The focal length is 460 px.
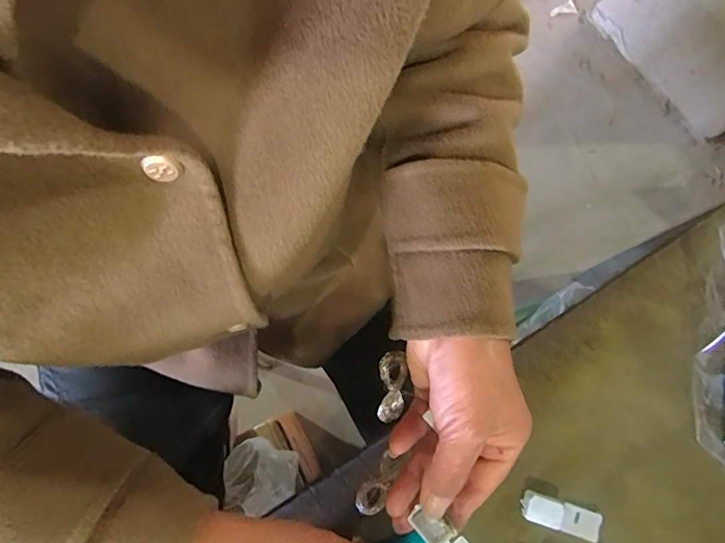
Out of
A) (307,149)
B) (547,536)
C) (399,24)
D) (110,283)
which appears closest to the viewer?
(399,24)

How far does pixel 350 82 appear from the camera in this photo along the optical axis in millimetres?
187

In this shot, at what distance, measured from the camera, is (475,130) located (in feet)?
0.866

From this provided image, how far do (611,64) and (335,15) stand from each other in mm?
1232

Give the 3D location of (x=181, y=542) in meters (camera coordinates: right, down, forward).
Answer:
(-0.086, 0.130, 0.219)

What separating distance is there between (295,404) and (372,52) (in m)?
0.922

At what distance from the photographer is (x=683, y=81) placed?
103.7 centimetres

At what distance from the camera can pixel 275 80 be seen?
0.645 ft

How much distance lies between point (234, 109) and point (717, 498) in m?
0.393

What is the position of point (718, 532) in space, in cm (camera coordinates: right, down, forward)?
(24.8, 18.2, 30.0)

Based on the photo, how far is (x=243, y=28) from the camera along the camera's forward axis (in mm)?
185

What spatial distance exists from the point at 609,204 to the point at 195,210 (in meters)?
1.089

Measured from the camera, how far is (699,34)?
945 millimetres

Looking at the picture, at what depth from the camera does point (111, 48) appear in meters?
0.170

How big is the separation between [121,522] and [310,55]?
0.226 metres

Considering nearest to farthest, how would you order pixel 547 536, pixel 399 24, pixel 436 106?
pixel 399 24
pixel 436 106
pixel 547 536

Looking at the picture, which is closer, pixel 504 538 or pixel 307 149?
pixel 307 149

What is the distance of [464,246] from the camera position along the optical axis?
25.0 centimetres

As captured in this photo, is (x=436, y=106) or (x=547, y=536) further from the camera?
(x=547, y=536)

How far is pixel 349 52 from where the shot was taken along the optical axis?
0.593 ft

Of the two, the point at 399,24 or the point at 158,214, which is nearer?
the point at 399,24

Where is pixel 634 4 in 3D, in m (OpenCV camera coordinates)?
(0.621, -0.607, 1.043)

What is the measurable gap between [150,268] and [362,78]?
0.141 m
